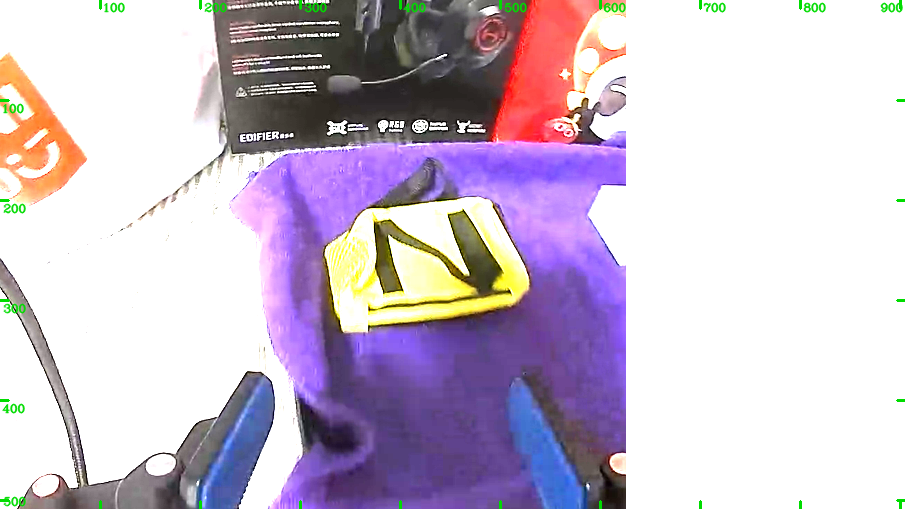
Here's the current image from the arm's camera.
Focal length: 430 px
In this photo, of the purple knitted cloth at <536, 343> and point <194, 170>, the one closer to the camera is the purple knitted cloth at <536, 343>.
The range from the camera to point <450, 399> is 19.1cm.
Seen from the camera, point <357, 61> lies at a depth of 26.3cm.
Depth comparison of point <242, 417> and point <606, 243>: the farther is point <606, 243>.
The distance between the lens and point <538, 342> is 20.4cm.
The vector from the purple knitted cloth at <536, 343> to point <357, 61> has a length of 21.0cm.
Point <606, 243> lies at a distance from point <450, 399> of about 16.3cm.
